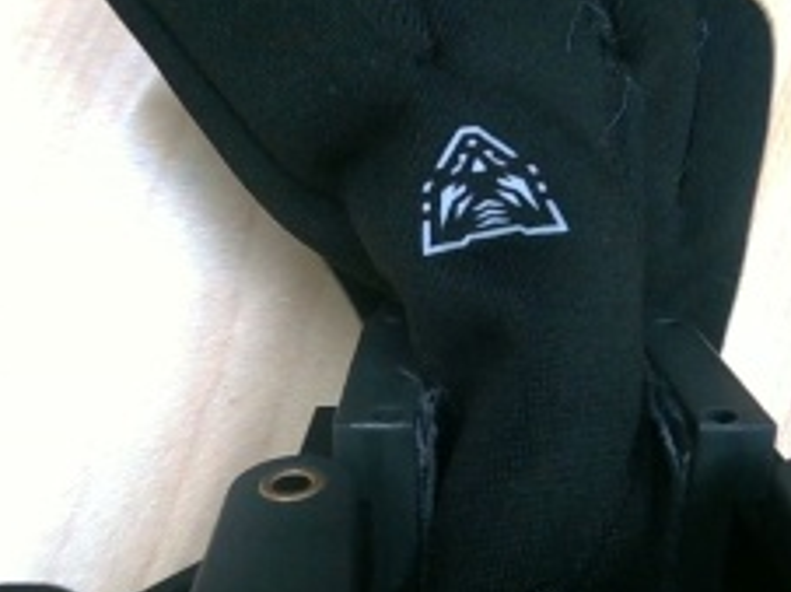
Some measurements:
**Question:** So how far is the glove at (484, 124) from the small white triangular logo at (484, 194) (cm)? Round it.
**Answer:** 1 cm

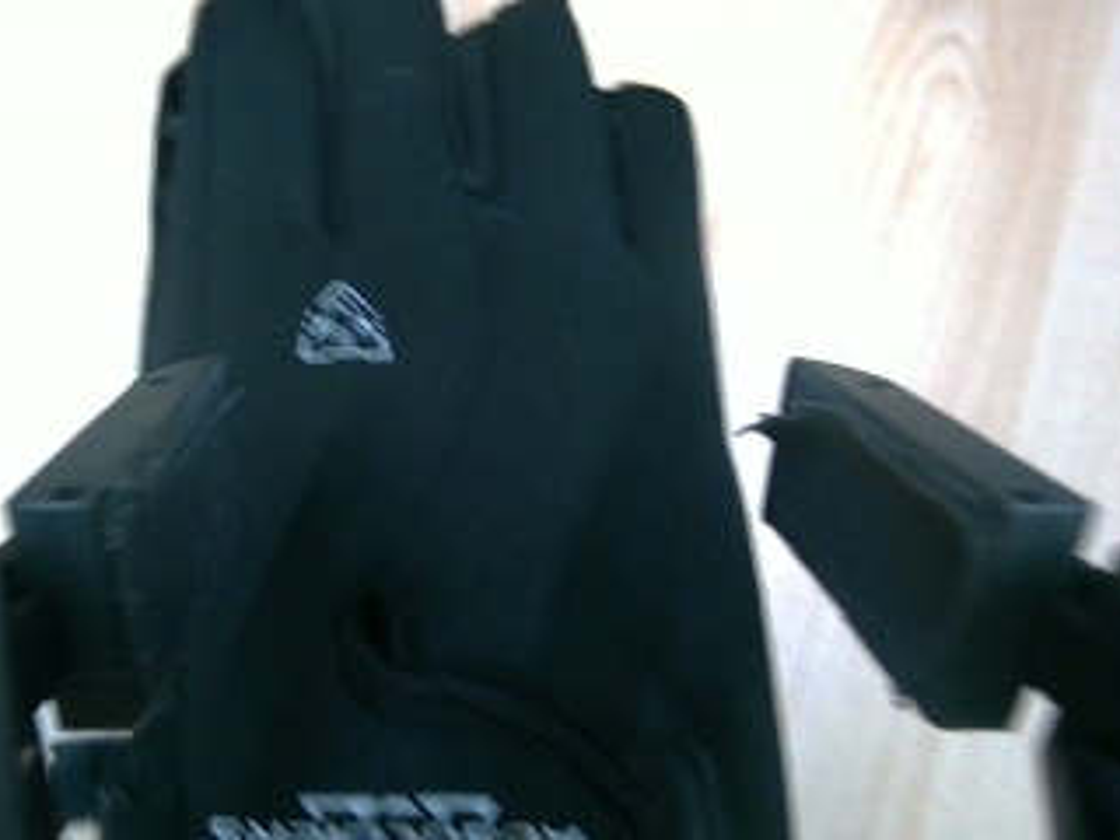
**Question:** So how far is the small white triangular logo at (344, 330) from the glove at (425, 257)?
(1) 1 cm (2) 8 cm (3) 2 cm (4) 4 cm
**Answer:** (3)

